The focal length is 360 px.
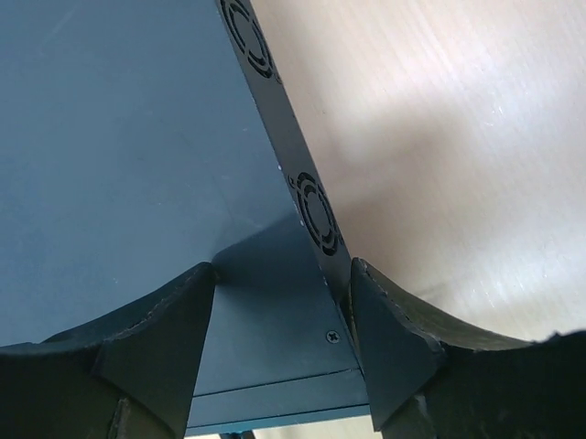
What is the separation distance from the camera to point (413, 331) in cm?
7.5

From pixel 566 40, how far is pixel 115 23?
172 mm

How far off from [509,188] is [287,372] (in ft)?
0.386

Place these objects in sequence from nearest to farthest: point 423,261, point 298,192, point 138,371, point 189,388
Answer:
point 138,371 < point 189,388 < point 298,192 < point 423,261

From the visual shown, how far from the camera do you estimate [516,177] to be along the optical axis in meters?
0.146

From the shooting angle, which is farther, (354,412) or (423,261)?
(423,261)

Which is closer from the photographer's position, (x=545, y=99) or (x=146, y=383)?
(x=146, y=383)

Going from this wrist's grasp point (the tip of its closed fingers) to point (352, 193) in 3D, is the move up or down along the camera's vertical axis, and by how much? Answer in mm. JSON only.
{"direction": "up", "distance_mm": 33}

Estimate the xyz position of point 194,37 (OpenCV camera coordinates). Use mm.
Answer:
(-37, -68, 132)

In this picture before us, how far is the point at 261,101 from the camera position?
0.436 ft

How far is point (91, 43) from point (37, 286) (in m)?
0.125

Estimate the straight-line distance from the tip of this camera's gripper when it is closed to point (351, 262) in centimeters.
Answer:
2.9

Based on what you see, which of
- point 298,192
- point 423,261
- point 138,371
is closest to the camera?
point 138,371

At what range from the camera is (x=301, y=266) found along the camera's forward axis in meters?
0.133

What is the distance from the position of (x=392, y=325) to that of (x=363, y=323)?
35 millimetres

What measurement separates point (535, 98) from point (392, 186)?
0.209ft

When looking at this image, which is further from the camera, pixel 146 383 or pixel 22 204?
pixel 22 204

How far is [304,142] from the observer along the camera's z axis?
155mm

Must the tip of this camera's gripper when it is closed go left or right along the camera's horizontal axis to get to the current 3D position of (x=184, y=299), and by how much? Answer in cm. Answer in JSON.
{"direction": "left", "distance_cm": 2.8}

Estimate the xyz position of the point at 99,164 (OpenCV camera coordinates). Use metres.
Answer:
(-0.086, -0.026, 0.157)

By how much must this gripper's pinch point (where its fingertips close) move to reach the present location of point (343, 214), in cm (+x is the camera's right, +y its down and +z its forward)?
(2.9, -2.3, 2.3)

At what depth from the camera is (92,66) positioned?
0.149m

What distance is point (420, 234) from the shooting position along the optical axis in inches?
6.39

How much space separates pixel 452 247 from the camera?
0.520 ft

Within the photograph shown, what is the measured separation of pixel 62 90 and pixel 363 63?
0.433ft

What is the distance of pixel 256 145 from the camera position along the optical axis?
0.131 metres

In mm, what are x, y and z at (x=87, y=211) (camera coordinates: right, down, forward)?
(-95, -5, 165)
